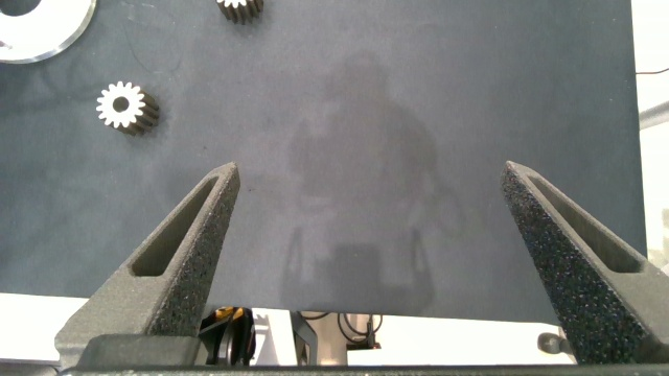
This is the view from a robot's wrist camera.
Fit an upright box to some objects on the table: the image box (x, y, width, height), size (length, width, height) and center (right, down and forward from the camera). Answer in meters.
1. metal pinion gear: [96, 81, 63, 55], [0.044, 0.041, 0.026], [-0.183, -0.069, 0.308] m

